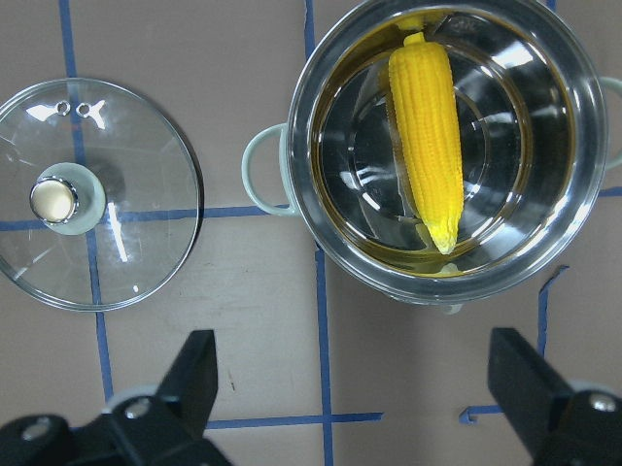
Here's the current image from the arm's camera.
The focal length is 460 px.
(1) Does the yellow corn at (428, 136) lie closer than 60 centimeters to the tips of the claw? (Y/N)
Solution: Y
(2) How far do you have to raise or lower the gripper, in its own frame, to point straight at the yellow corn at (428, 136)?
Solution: up: 7.1 centimeters
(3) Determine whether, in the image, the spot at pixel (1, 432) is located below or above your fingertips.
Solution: below
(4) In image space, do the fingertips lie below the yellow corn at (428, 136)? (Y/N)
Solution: Y
